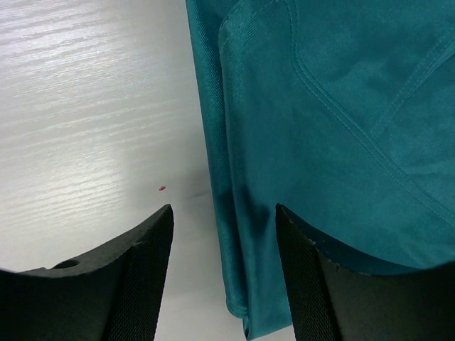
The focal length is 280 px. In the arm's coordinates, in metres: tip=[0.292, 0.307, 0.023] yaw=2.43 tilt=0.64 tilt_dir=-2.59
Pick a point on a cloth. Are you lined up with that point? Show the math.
Cloth: at (328, 99)
Where the gripper would land if it went straight down: (218, 203)
Gap right in the picture: about 0.064 m
Gap up in the picture: about 0.057 m
Picture right, in the arm's axes = (cos(yaw), sin(yaw)) = (cos(2.43), sin(2.43)) = (-0.757, 0.653)
Picture up, in the arm's axes = (-sin(yaw), cos(yaw)) = (-0.653, -0.757)
Move = gap right * picture right + gap up * picture up = 0.064 * (-0.757, 0.653) + 0.057 * (-0.653, -0.757) = (-0.086, -0.001) m
New position = tip + move = (0.292, 0.307) + (-0.086, -0.001) = (0.206, 0.306) m
Length of the move = sqrt((-0.086)^2 + (-0.001)^2) = 0.086 m
Lined up (within 0.02 m)? 0.086 >= 0.02, so no
